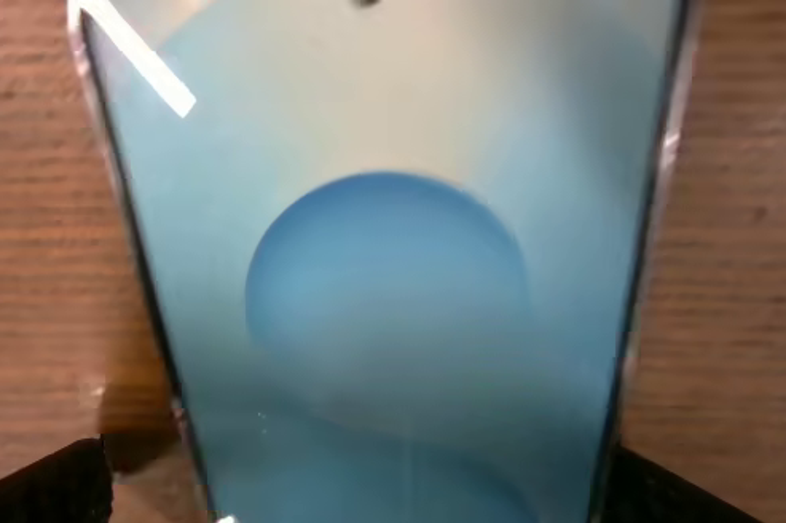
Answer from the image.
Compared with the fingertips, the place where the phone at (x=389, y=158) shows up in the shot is higher.
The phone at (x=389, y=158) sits 0.06 metres from the gripper's fingertips.
